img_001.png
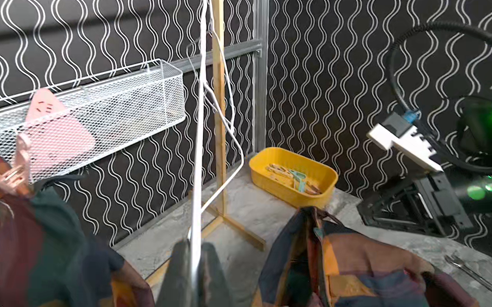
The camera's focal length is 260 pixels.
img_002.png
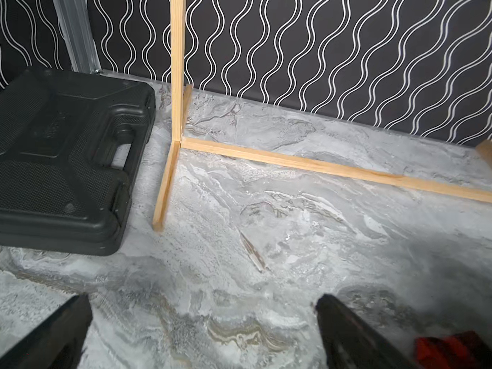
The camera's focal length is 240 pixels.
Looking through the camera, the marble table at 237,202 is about 32.2 cm away.
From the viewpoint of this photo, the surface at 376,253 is 33.8 cm away.
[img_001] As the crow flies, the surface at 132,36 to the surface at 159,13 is 9.4 cm.
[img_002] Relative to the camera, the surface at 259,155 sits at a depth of 36.8 cm.
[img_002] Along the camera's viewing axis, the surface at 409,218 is 39.3 cm out.
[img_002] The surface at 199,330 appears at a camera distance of 22.5 cm.
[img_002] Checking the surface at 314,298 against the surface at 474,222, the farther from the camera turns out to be the surface at 474,222.
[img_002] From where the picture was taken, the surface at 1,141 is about 20.2 cm away.
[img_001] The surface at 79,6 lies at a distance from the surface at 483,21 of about 80.1 cm.
